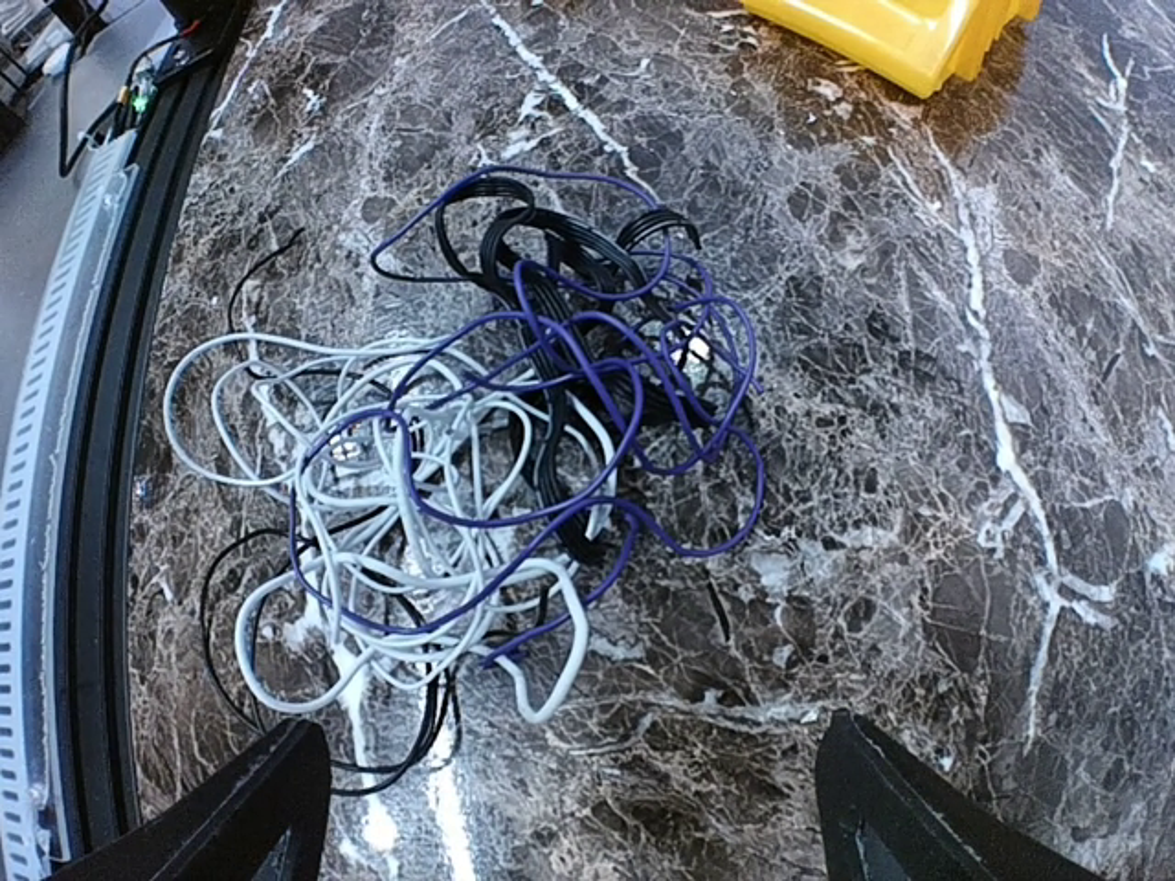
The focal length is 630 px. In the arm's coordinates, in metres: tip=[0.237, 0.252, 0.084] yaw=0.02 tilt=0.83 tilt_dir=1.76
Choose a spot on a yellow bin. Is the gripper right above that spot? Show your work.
Yellow bin: at (915, 41)
Spot straight below the gripper: (621, 724)
Offset right in the picture ≈ 0.123 m
Offset up in the picture ≈ 0.214 m
Picture right, in the arm's axes = (cos(yaw), sin(yaw)) = (cos(0.02), sin(0.02)) = (1.000, 0.020)
Picture up, in the arm's axes = (-sin(yaw), cos(yaw)) = (-0.020, 1.000)
Move = offset right * picture right + offset up * picture up = 0.123 * (1.000, 0.020) + 0.214 * (-0.020, 1.000) = (0.119, 0.216) m
Goal = tip + move = (0.237, 0.252) + (0.119, 0.216) = (0.356, 0.468) m
Distance to move = sqrt(0.119^2 + 0.216^2) = 0.247 m
Lined up (within 0.02 m)? 0.247 >= 0.02, so no
